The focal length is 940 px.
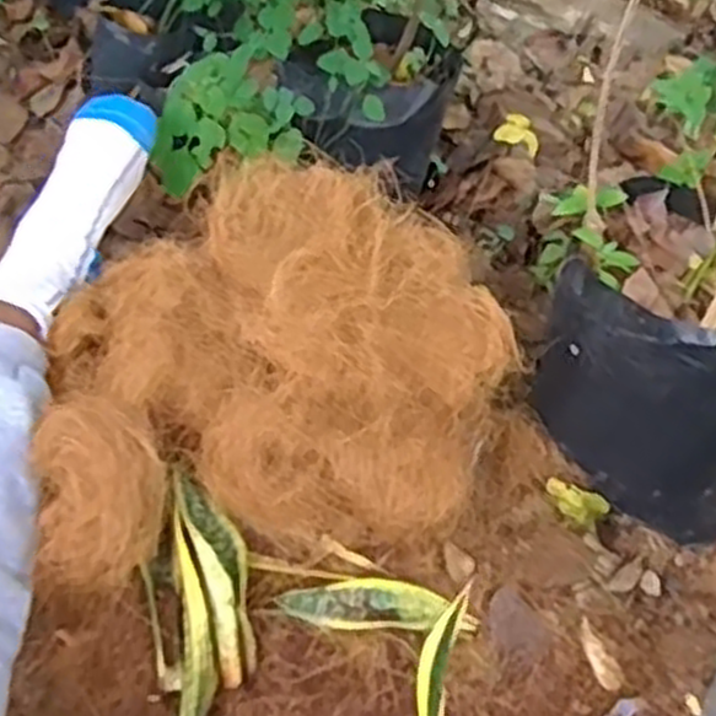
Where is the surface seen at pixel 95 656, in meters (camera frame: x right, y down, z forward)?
(-0.198, 0.220, 0.723)

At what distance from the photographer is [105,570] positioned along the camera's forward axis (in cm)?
70.6

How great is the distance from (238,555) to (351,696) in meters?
0.129

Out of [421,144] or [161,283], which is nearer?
[161,283]

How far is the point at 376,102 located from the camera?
0.930 m

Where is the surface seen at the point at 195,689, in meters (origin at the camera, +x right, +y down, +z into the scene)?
(-0.117, 0.232, 0.696)

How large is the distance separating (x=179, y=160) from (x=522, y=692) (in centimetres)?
58.0

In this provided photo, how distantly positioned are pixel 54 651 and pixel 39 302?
0.293 meters

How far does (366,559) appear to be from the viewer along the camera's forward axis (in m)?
0.772

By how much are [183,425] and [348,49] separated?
42.2 centimetres

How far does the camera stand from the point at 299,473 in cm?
73.3

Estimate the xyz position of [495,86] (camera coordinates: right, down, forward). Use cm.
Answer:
(18.4, -36.6, 124.3)

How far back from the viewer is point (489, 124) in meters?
1.162

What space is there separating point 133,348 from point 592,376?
0.377 m

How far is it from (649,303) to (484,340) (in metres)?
0.139

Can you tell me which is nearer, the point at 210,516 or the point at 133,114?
the point at 210,516

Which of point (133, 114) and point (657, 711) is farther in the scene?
point (133, 114)

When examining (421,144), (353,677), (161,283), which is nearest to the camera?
(353,677)

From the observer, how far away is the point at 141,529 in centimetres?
71.8

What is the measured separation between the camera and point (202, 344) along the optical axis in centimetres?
78.8

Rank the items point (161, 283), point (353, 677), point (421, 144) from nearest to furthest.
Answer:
point (353, 677) → point (161, 283) → point (421, 144)

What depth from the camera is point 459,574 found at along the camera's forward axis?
798 millimetres

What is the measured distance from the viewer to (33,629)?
0.715m
